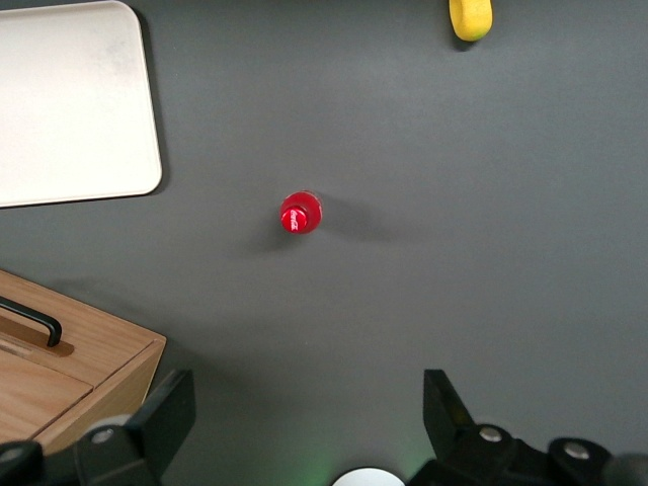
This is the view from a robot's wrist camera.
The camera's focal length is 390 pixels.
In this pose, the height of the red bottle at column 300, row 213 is 18 cm.
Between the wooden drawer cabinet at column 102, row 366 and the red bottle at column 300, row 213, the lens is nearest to the red bottle.
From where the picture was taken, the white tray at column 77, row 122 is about 58 cm away.
